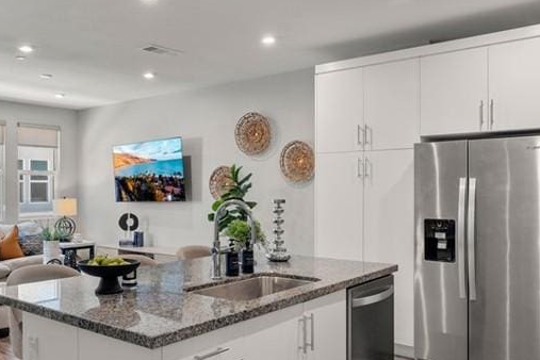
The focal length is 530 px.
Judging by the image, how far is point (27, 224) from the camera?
7.03 meters

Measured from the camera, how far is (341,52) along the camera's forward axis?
5.08 meters

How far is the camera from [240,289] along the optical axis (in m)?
2.80

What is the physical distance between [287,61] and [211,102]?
1443 millimetres

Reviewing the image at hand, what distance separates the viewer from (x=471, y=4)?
3.88 metres

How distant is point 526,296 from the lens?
12.1ft

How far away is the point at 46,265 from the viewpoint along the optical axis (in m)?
2.87

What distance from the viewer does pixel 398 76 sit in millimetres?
4396

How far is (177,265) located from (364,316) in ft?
3.67

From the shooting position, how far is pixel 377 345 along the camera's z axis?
3.06m

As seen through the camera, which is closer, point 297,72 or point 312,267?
point 312,267

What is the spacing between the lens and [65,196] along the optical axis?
7.90 m

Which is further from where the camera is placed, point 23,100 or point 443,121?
point 23,100

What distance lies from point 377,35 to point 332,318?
271 cm

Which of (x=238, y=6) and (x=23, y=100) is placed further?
(x=23, y=100)

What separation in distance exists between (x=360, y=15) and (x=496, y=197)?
1.60 meters

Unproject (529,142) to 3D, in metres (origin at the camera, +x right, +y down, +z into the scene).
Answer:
(1.66, -0.23, 3.69)

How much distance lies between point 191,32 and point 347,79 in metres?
1.37

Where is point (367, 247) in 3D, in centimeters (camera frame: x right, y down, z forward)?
(78, 56, 444)

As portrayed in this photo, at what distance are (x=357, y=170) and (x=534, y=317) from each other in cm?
166

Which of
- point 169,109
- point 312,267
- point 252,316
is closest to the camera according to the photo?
point 252,316

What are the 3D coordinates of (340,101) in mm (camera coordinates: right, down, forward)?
(572, -653, 4655)

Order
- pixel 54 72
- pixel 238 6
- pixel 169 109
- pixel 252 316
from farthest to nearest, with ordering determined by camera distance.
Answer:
1. pixel 169 109
2. pixel 54 72
3. pixel 238 6
4. pixel 252 316
